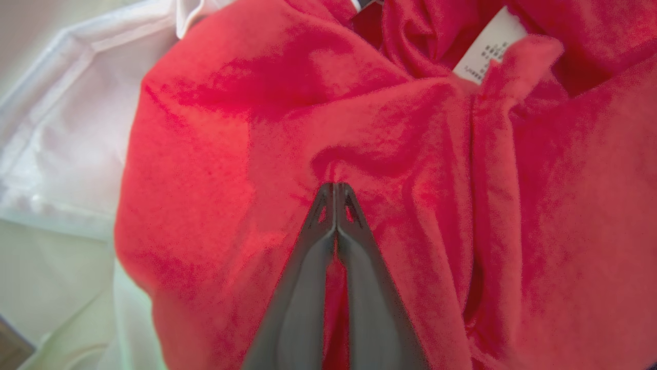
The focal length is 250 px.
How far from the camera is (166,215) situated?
9.0 cm

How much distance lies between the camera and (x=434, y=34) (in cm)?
10.3

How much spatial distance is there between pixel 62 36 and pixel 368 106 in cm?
10.4

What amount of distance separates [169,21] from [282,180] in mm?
74

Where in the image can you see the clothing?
(436, 205)

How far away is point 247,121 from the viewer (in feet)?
0.342

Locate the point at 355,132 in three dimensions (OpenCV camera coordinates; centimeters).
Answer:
(1.1, -1.8, 10.0)

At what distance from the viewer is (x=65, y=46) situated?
73mm

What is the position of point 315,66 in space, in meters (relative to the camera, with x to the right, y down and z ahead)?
(-0.005, -0.044, 0.100)

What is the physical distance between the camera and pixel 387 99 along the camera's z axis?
0.099m

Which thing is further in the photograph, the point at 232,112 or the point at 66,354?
the point at 232,112

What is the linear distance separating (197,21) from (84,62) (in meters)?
0.041

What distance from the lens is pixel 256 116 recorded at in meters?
0.105

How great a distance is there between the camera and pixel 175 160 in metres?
0.094

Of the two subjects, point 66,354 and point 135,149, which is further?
point 135,149

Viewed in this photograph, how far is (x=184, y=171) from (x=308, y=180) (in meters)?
0.048

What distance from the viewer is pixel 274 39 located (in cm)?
9.2
